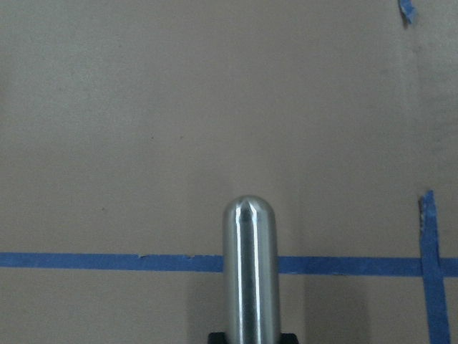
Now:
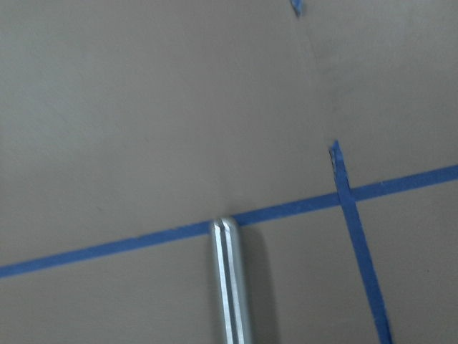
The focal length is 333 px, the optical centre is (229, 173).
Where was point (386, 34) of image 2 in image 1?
out of view
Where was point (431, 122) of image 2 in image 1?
out of view
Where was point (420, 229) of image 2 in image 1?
out of view
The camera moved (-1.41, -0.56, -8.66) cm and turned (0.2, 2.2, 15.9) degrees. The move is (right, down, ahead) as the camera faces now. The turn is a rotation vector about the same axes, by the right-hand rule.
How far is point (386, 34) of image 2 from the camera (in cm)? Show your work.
Same point in image 1: out of view, so can't triangulate
Estimated depth ~ 28.2 cm
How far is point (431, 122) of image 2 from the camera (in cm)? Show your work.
Same point in image 1: out of view, so can't triangulate
Estimated depth ~ 26.3 cm
